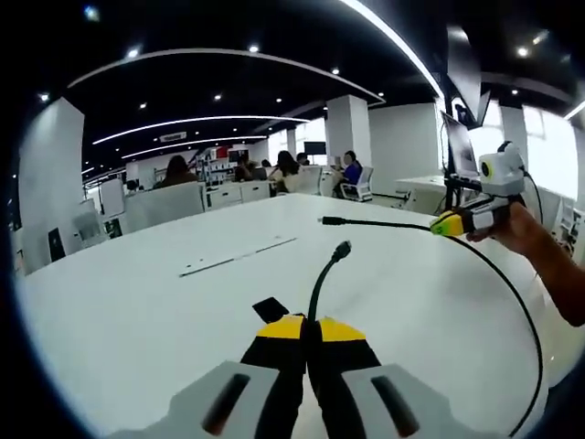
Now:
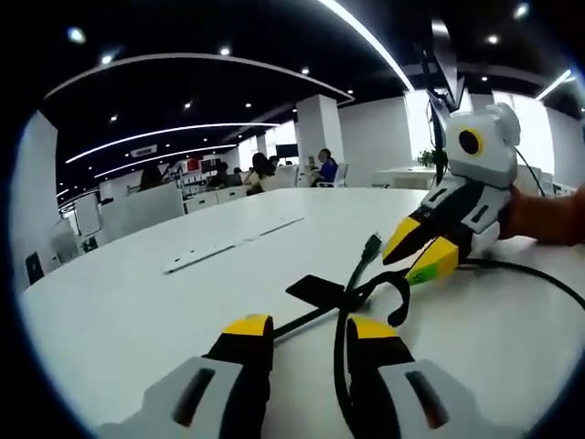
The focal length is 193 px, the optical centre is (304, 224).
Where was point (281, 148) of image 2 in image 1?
[309, 145]
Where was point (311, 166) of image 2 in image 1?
[337, 166]
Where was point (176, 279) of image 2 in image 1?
[189, 283]
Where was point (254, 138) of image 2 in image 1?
[284, 131]
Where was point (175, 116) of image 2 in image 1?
[204, 106]
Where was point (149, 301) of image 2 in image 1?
[165, 295]
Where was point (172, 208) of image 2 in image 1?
[192, 204]
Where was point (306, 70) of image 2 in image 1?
[337, 70]
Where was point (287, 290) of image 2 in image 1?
[254, 307]
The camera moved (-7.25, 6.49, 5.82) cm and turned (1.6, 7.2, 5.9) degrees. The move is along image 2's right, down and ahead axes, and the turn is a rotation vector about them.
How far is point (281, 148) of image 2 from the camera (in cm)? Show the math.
Same point in image 1: (309, 145)
Lens distortion: small
Without the rotation = (309, 145) rotated by (-1.6, -7.2, -5.9) degrees = (277, 152)
Parallax in x = 277 - 281 = -4 px, too small to triangulate
Depth ~ 446.4 cm
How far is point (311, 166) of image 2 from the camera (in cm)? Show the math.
Same point in image 1: (337, 166)
Lens distortion: small
Without the rotation = (337, 166) rotated by (-1.6, -7.2, -5.9) degrees = (307, 171)
Parallax in y = 171 - 166 = 5 px, too small to triangulate
Depth ~ 343.3 cm
